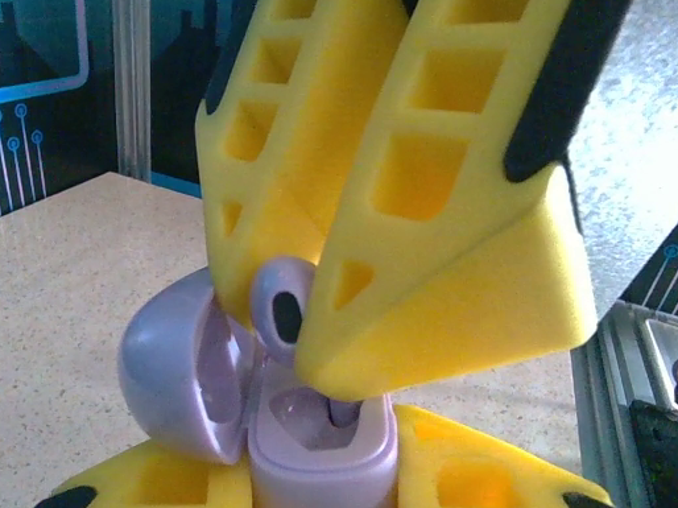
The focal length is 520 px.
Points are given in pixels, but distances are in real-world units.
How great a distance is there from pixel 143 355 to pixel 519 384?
51.1cm

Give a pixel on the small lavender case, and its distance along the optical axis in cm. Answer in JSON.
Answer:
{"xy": [323, 458], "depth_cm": 6.2}

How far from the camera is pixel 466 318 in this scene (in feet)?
0.198

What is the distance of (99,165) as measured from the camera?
786 millimetres

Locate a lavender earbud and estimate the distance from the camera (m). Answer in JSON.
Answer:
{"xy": [284, 306], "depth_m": 0.066}

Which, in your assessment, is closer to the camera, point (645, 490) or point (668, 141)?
point (668, 141)

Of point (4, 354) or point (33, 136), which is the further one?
point (33, 136)

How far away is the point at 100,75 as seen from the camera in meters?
0.733

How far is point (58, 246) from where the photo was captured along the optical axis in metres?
0.599

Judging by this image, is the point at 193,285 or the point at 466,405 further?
the point at 466,405

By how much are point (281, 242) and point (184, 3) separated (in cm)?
76.1

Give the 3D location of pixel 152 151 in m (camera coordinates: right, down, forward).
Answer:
(-0.310, -0.171, 0.837)

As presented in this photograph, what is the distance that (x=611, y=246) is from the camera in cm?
6.4

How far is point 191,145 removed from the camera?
0.811 metres

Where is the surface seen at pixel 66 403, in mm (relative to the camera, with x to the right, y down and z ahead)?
(-220, 121, 407)

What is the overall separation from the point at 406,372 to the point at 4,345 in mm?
496

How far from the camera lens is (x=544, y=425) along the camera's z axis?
475 mm

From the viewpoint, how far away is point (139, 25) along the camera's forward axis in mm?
732

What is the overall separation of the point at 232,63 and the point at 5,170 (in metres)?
0.682
